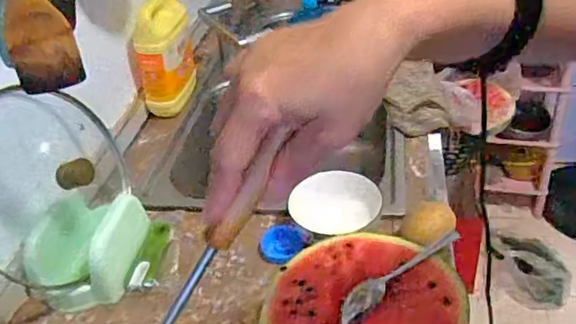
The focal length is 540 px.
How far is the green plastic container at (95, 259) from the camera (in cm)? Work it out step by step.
Edges: (22, 246), (167, 246)
Actual size: about 20.0 cm
Size in the image = 167 - 22 = 145 px
Depth = focal length * actual size / size in the image = 540 * 20.0 / 145 = 74.5 cm
